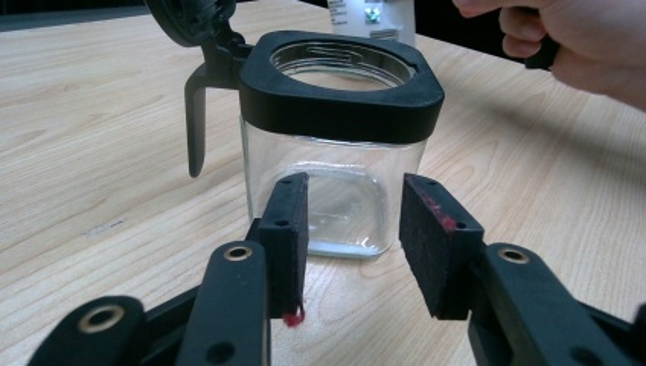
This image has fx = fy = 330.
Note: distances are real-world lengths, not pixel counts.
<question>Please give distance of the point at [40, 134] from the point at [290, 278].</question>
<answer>234mm</answer>
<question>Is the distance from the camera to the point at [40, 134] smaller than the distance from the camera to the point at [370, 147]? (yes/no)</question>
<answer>No</answer>
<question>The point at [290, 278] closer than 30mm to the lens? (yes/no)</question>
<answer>No</answer>
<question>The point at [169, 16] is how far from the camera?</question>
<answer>94mm</answer>
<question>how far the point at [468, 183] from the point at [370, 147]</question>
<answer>124mm</answer>
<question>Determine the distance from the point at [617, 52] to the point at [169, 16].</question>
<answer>266mm</answer>
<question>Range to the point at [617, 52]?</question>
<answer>213mm</answer>
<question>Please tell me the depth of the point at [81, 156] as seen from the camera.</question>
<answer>202mm</answer>
